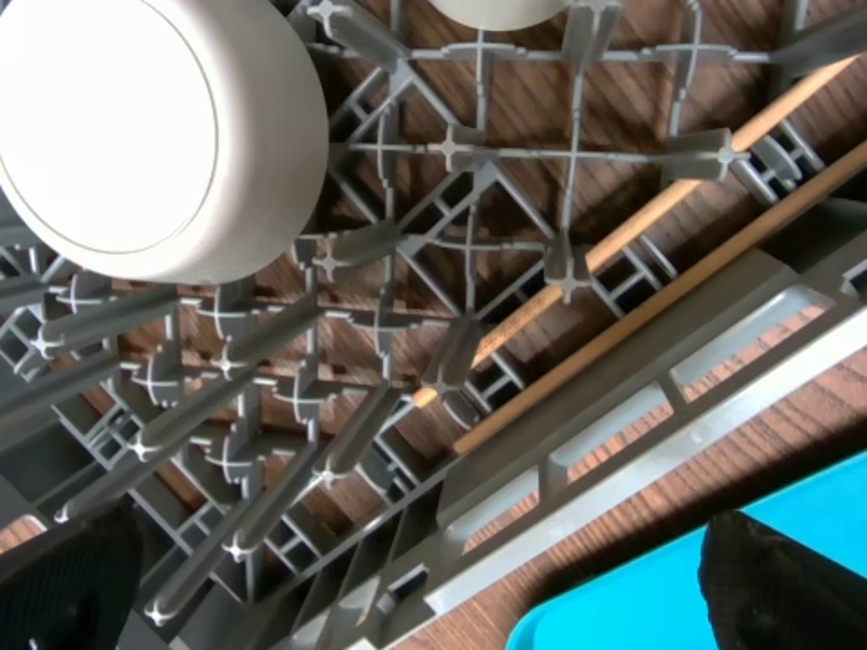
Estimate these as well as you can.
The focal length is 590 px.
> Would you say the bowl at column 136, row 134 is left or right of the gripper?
Left
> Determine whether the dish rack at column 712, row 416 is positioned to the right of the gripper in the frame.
Yep
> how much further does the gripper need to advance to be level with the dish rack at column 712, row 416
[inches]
~2.6 inches
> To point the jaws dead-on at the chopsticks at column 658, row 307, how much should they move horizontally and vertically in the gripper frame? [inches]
3.8 inches to the right, 1.1 inches down
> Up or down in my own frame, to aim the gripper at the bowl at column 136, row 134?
Up
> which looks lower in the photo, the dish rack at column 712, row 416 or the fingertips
The fingertips
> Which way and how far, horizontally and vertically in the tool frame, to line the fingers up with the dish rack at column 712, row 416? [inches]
3.2 inches to the right, 0.9 inches down
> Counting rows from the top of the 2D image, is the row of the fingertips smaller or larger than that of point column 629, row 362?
Larger
